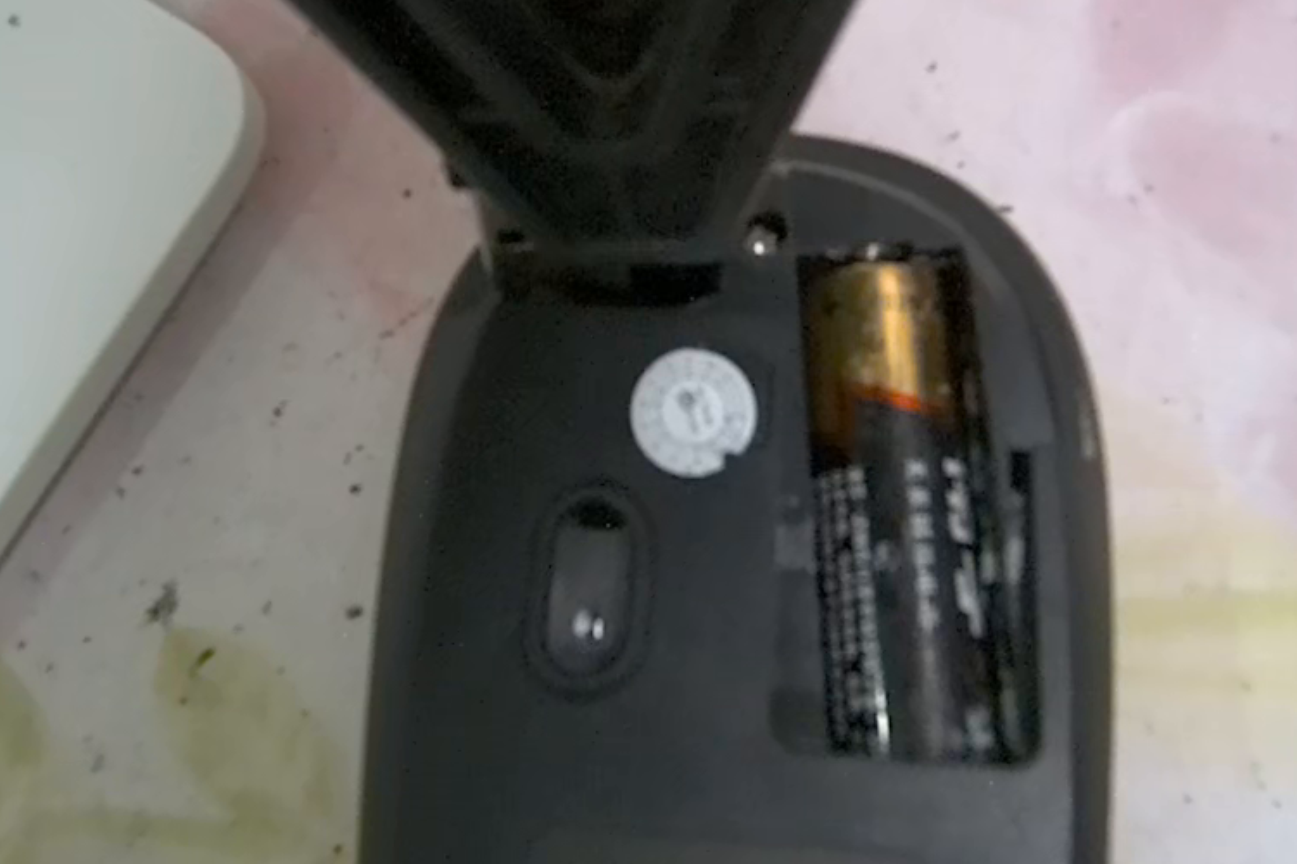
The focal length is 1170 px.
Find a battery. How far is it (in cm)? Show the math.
Pixel: (897, 531)
Edge pixels: (881, 250), (920, 758)
Size in pixels = sqrt((920 - 881)**2 + (758 - 250)**2) = 509 px
Actual size ~ 3.9 cm
Depth = focal length * actual size / size in pixels = 1170 * 3.9 / 509 = 9.0 cm
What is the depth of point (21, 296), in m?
0.126
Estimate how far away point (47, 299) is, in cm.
12.6
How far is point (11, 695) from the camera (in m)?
0.127
